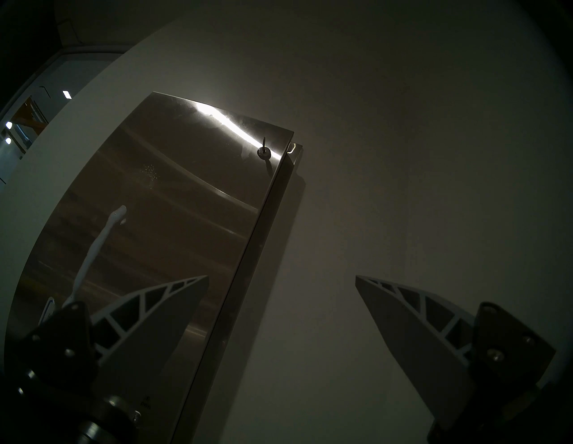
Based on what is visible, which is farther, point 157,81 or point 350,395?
point 157,81

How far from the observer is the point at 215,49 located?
0.578 meters

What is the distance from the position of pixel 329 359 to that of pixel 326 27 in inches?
41.81

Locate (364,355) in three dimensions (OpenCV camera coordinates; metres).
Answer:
(0.122, 0.201, 0.302)

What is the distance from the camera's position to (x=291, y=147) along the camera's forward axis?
1.377ft

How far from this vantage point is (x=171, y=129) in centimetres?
35.8

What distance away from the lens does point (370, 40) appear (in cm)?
73.8

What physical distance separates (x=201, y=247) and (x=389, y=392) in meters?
0.346

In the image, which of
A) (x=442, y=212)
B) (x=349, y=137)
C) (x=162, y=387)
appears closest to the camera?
(x=162, y=387)

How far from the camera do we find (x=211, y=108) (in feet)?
1.279

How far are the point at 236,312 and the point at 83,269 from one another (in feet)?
0.705

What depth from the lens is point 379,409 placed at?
268 mm

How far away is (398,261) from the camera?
14.63 inches

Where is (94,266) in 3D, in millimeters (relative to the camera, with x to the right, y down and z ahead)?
(-247, 60, 250)

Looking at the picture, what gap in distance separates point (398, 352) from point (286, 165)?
386mm

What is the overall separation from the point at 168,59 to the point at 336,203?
2.006 ft

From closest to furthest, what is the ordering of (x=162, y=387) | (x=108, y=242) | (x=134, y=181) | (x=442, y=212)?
(x=162, y=387) < (x=108, y=242) < (x=134, y=181) < (x=442, y=212)

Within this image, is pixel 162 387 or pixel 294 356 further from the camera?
pixel 294 356

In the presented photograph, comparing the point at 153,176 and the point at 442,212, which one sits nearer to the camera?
the point at 153,176

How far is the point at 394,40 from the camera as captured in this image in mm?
758

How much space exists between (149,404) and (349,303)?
11.74 inches

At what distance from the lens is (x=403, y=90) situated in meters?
0.608

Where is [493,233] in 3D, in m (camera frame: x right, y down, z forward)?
(0.447, 0.028, 0.390)
